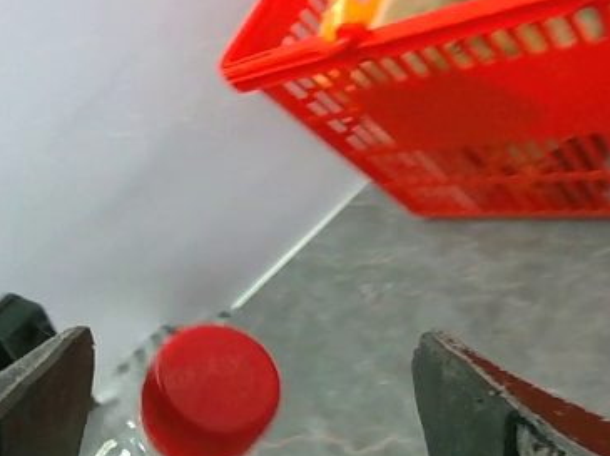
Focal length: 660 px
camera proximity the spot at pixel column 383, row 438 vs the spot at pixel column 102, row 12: the spot at pixel column 383, row 438
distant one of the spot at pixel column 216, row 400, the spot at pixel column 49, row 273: the spot at pixel column 49, row 273
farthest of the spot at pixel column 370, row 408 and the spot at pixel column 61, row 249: the spot at pixel column 61, row 249
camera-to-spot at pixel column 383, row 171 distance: 0.567 m
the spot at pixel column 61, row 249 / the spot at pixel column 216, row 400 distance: 0.627 m
